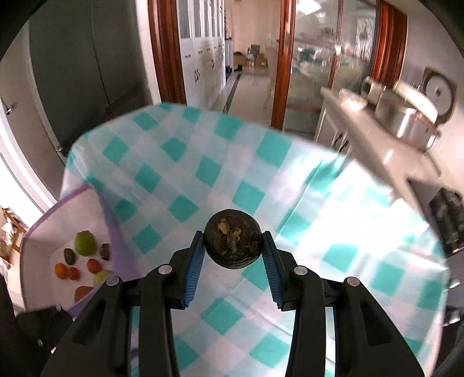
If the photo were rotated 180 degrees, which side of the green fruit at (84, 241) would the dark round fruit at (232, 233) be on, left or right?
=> left
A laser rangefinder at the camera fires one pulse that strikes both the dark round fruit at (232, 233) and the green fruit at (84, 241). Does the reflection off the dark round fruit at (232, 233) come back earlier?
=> yes
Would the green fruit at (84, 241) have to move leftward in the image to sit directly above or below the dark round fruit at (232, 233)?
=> no
